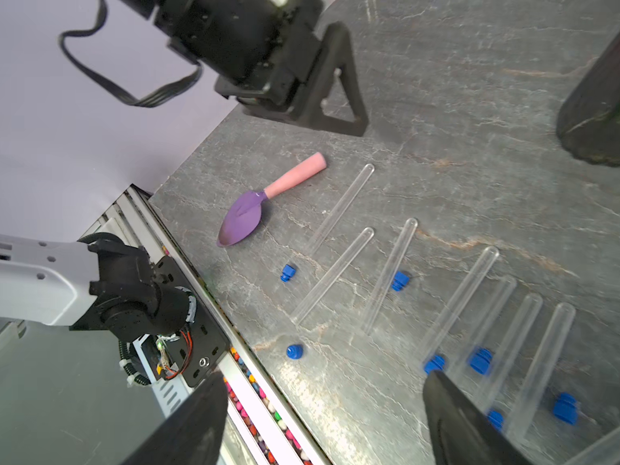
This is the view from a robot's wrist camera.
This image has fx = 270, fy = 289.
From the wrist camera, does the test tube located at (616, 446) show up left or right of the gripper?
right

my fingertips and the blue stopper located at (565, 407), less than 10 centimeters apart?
no

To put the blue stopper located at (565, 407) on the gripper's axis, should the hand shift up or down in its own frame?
down

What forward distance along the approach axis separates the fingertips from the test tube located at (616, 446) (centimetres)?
roughly 6.8 centimeters

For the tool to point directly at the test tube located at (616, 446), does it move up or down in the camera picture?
down

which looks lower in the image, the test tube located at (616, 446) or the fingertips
the test tube located at (616, 446)

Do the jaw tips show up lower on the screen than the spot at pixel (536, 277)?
yes

